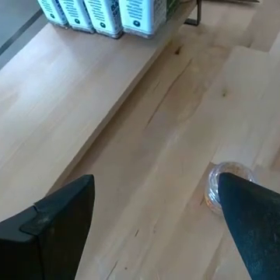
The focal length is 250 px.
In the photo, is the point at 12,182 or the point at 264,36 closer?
the point at 12,182

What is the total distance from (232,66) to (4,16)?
7.595 ft

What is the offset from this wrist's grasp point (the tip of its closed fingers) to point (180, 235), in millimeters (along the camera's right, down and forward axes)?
(34, 74, 138)

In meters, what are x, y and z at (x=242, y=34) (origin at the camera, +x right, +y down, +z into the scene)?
(0.146, -0.152, 0.366)

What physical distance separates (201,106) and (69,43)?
20.5 centimetres

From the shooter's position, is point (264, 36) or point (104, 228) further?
point (264, 36)

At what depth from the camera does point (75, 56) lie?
0.339 m

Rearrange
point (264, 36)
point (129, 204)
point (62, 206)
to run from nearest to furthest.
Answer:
point (62, 206)
point (129, 204)
point (264, 36)

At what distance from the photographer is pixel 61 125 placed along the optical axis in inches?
11.24

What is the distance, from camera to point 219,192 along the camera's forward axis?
108 mm

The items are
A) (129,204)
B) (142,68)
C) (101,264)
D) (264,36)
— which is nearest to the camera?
(101,264)

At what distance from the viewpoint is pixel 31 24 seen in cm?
191.3

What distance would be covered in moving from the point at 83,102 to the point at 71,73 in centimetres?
5.6

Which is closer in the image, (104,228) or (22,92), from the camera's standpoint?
(104,228)

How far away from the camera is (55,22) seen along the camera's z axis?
370mm

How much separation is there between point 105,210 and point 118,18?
23.7 cm

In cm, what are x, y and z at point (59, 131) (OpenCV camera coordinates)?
(-9.2, -1.0, 28.2)

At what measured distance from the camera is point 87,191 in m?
0.094

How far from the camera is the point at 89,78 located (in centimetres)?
31.5

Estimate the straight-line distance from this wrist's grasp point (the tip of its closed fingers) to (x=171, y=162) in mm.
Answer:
181

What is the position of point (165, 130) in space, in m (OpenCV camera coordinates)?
(0.030, -0.012, 0.310)

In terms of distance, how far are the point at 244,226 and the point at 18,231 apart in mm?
71

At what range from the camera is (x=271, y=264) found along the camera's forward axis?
0.074 metres

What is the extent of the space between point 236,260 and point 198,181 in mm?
81

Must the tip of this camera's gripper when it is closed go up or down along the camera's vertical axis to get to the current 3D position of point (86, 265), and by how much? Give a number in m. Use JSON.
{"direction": "down", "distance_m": 0.106}

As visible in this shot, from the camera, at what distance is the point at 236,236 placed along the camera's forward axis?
0.092 metres

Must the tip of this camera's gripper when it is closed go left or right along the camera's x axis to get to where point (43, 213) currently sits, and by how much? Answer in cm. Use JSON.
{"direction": "left", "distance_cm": 3.3}
